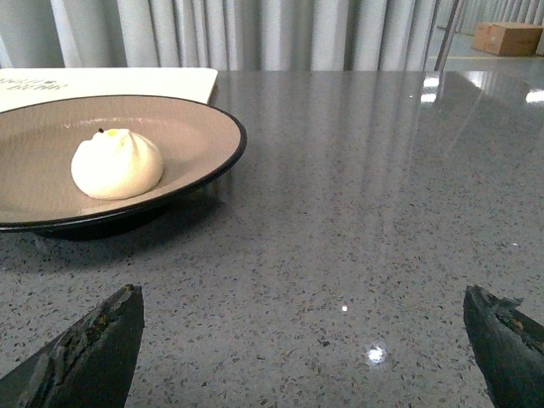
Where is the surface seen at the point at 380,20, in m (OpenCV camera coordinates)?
(0.187, -0.316, 0.682)

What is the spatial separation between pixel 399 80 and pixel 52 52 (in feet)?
2.057

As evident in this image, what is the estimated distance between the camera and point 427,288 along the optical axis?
0.217 m

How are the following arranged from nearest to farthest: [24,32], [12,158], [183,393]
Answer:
[183,393]
[12,158]
[24,32]

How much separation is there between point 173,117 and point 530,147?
35.6 cm

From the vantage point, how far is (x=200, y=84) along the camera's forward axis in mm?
579

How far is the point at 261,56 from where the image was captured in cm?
73.1

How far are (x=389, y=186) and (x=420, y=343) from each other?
6.52 inches

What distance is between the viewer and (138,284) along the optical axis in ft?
0.712

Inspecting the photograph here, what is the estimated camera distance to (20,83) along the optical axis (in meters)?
0.598

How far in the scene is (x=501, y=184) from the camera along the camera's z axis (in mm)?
331

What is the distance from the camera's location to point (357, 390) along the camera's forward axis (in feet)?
0.531

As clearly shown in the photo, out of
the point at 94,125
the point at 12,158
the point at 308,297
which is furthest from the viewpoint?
the point at 94,125

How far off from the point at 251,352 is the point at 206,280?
5.6cm

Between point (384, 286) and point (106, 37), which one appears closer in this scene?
point (384, 286)

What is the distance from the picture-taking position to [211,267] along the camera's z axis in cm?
23.1

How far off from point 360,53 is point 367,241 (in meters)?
0.554

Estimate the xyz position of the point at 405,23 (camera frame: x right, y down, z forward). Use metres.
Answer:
(0.227, -0.308, 0.676)

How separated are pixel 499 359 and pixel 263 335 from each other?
117mm

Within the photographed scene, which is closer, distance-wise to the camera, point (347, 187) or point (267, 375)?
point (267, 375)

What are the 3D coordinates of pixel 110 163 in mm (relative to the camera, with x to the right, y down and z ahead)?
(-103, -25, 248)

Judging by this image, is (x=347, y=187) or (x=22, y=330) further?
(x=347, y=187)

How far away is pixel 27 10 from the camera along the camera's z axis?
0.671 metres
